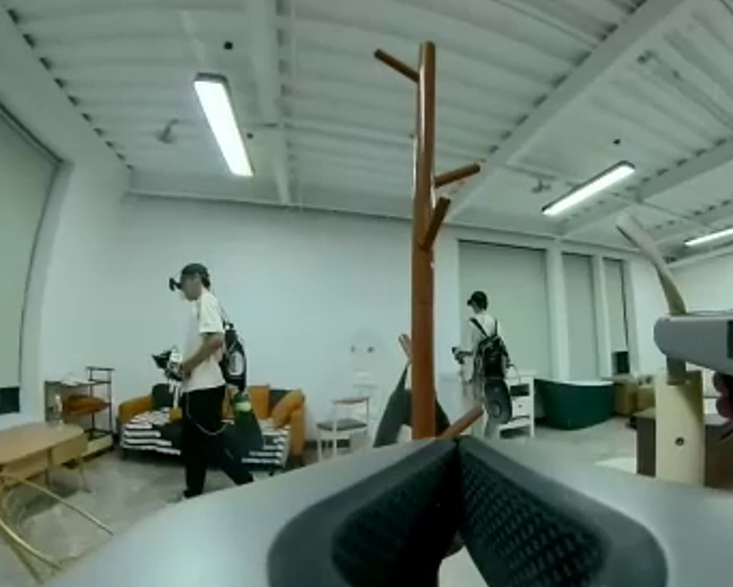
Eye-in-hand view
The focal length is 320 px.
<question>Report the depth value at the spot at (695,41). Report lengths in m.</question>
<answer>1.434 metres</answer>
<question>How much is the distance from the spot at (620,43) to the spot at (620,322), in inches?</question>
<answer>241.7 inches</answer>
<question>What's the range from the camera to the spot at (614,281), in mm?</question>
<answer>5901 millimetres</answer>
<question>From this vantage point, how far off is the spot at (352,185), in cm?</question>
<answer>525.6 centimetres</answer>
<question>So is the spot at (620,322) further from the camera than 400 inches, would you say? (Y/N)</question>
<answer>N</answer>
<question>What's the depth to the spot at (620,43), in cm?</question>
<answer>172.8 centimetres</answer>
